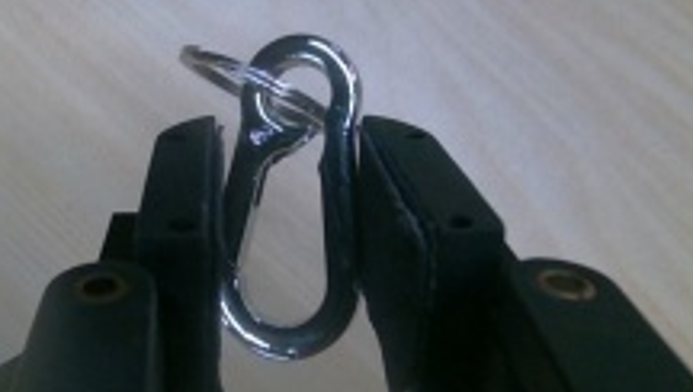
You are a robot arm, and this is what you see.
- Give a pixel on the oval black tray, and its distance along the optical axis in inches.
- The camera can't see the oval black tray from here.
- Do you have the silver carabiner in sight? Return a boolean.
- True
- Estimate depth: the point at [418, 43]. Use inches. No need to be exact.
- From the viewpoint of this photo, the point at [418, 43] is 8 inches away.
